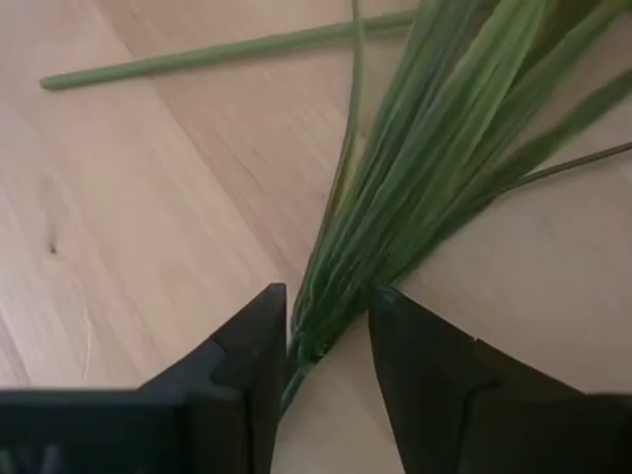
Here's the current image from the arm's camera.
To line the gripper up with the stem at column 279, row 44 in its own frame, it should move 0.02 m left and 0.07 m up.
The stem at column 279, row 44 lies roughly 0.10 m from the fingertips.
